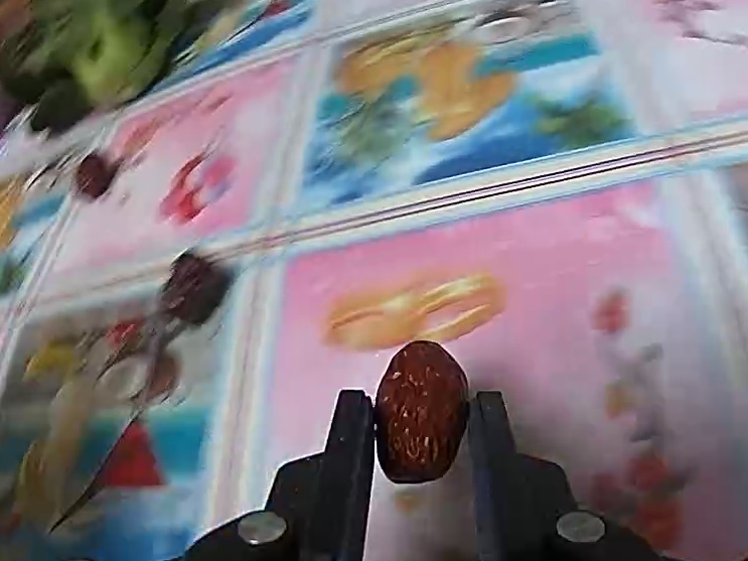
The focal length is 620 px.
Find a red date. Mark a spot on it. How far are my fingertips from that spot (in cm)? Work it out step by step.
Where the fingertips would meet: at (424, 419), depth ≈ 12.9 cm
Red date: at (418, 416), depth ≈ 11.8 cm
Ahead = object depth - fingertip depth = 11.8 - 12.9 = -1.1 cm
Right of the fingertips ≈ -0.1 cm
Down from the fingertips ≈ -0.4 cm
Distance = √(ahead² + right² + down²) = √((-1.1)² + (-0.1)² + (-0.4)²) = 1.2 cm
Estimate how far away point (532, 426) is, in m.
0.147
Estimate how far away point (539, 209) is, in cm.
19.2
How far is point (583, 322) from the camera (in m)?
0.161
